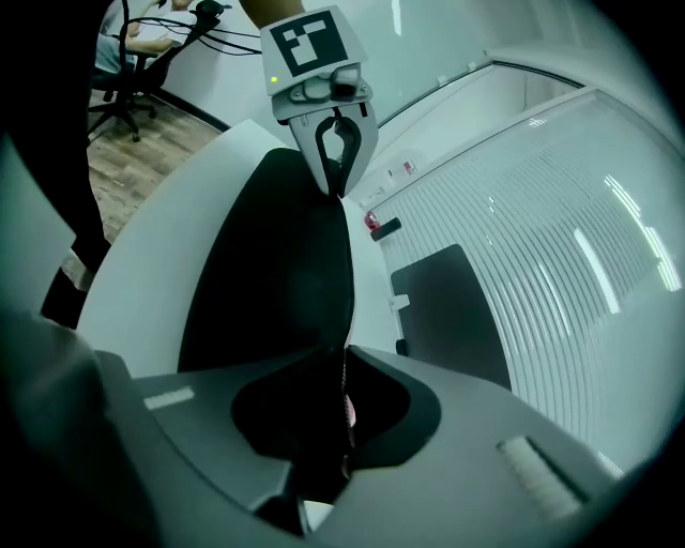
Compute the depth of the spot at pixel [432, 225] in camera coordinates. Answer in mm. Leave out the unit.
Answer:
503
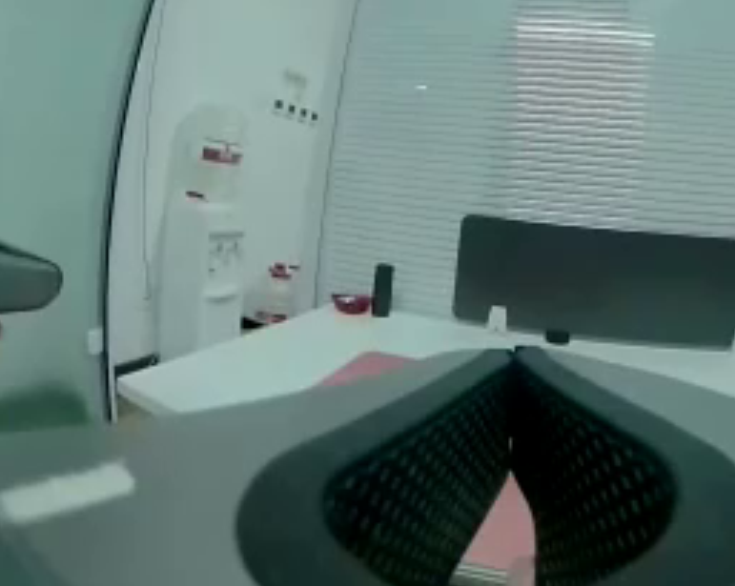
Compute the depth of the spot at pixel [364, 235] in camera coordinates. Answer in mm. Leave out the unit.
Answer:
1079
